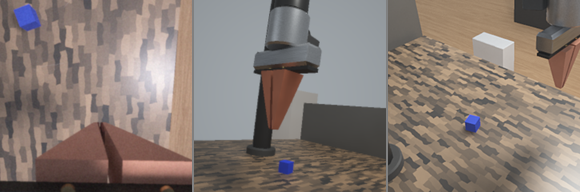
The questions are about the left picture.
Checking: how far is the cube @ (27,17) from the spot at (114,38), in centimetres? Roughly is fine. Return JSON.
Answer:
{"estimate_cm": 14}
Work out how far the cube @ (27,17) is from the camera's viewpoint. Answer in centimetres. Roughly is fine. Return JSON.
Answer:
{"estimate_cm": 21}
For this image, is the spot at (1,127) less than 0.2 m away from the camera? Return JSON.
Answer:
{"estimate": false}
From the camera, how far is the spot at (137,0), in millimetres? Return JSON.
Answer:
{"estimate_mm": 228}
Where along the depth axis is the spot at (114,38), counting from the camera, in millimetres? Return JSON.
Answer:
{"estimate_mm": 237}
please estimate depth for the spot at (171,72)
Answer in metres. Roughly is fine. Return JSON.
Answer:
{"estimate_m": 0.25}
